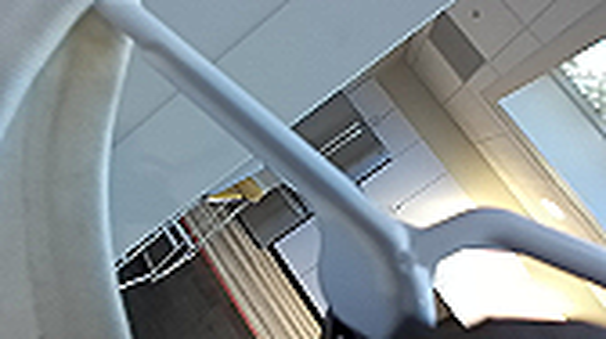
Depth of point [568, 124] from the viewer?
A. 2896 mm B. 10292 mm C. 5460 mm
A
